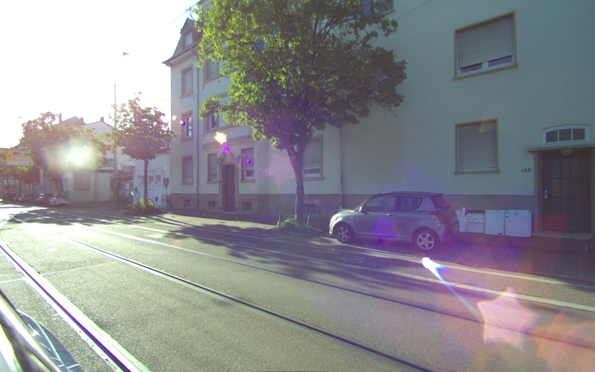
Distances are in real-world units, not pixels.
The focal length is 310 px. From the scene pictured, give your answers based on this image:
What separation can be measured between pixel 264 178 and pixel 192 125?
1152 cm

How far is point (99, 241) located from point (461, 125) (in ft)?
41.0

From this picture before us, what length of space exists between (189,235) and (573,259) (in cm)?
1121

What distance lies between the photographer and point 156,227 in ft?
47.6

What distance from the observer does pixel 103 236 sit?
10983mm

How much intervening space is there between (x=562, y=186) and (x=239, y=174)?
14068 millimetres

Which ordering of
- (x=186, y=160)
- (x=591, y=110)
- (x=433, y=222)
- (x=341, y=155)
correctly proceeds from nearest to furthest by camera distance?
(x=433, y=222) < (x=591, y=110) < (x=341, y=155) < (x=186, y=160)

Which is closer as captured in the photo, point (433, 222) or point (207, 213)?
point (433, 222)

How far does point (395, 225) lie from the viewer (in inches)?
323

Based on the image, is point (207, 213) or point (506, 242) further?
point (207, 213)

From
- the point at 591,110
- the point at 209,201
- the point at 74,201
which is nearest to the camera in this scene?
the point at 591,110

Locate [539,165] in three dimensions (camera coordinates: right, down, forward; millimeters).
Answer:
(7243, -549, 9071)

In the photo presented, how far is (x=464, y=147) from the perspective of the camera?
10.5 m

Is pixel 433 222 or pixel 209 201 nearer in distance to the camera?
pixel 433 222

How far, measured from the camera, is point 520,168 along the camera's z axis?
9.38 m

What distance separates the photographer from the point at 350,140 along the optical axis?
13.3 meters

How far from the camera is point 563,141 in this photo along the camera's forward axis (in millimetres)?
8805

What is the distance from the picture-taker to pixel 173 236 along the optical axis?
11.0 metres

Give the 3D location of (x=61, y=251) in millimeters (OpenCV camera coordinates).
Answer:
(-5986, 1678, 8001)

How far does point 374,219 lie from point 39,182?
5610cm

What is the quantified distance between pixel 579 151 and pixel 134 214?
24271 millimetres

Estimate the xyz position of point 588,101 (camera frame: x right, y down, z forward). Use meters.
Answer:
(8.04, -2.20, 8.41)

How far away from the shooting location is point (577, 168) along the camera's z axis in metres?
8.97
